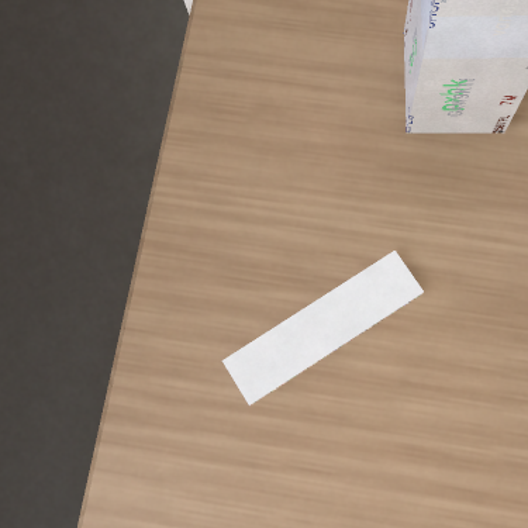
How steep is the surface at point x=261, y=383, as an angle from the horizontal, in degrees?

0

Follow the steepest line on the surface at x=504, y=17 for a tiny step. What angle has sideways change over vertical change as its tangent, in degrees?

0

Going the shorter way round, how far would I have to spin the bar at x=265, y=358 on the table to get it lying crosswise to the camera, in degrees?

32

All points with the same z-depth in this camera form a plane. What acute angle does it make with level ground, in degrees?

14

